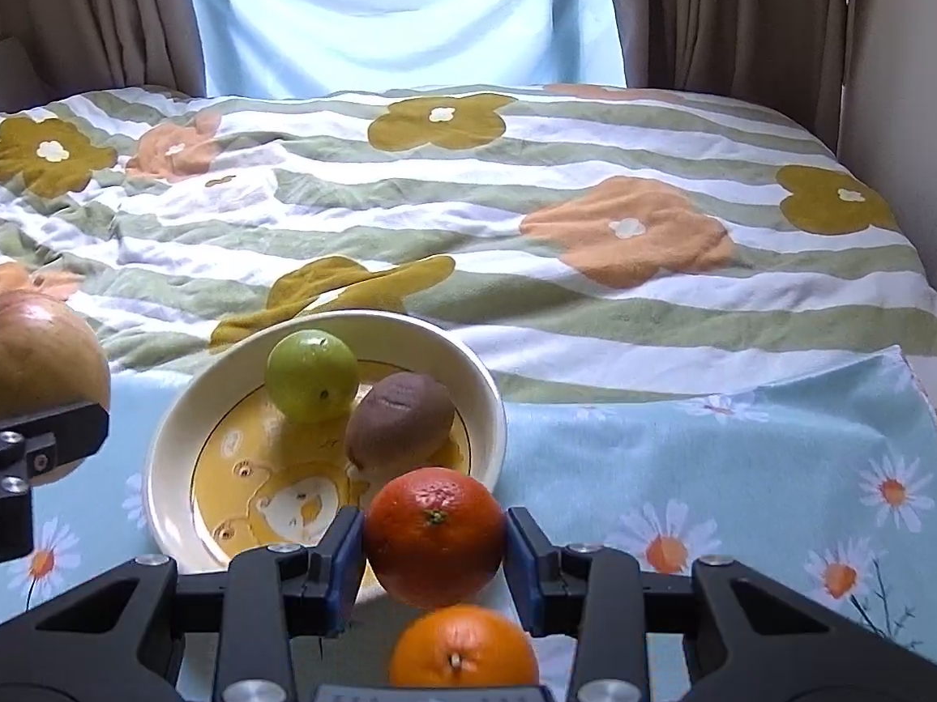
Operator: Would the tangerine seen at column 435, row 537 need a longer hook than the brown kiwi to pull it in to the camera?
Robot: no
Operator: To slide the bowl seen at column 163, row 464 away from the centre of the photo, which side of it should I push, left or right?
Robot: right
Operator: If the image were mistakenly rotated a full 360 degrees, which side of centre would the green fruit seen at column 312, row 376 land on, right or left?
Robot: left
